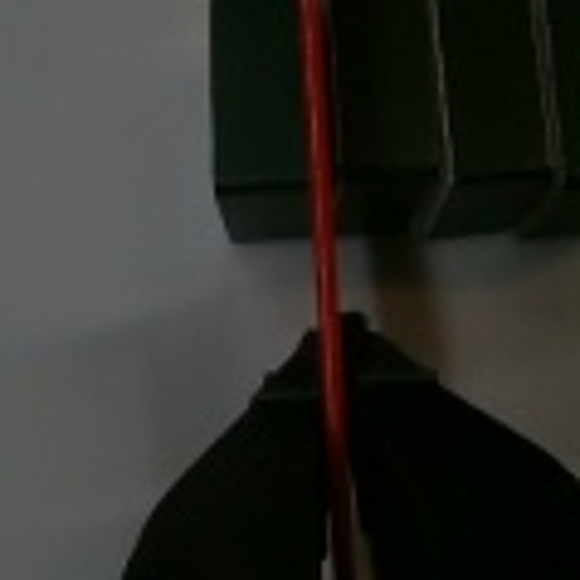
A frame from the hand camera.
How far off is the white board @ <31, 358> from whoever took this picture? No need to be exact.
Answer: Looks like 18cm.
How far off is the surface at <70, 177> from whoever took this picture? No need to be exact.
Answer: Looks like 18cm.
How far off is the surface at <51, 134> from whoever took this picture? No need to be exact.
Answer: Looks like 18cm.
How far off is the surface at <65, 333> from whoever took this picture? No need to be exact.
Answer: Looks like 18cm.
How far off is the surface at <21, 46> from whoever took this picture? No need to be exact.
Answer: Looks like 19cm.
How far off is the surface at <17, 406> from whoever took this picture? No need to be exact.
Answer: Looks like 18cm.
